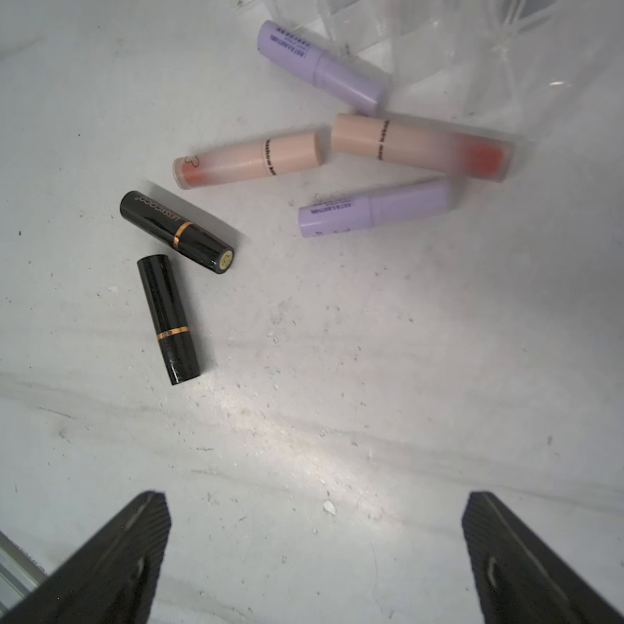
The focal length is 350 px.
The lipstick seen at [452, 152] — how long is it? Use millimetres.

91

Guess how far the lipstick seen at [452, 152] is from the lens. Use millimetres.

177

